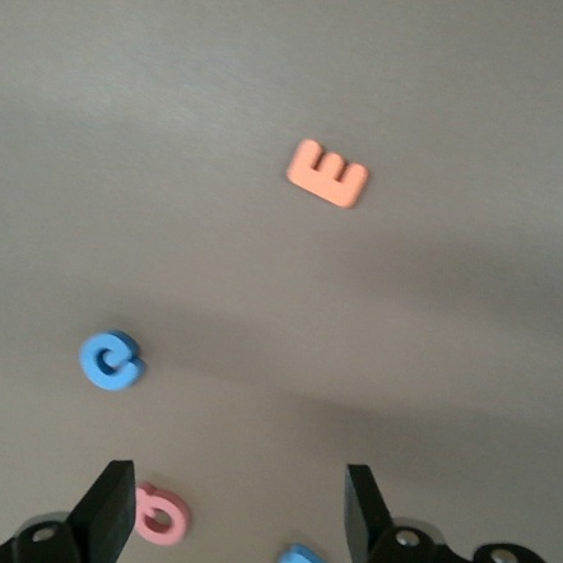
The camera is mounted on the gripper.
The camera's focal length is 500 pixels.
To line up with the gripper, the pink letter at <162, 515> must be moved to the right in this image.
The correct sideways move for the gripper to line up with the blue C-shaped letter at <114, 361> is to the left.
In this shot, the vertical image direction of the pink letter at <162, 515> with respect to the blue C-shaped letter at <114, 361> is down.
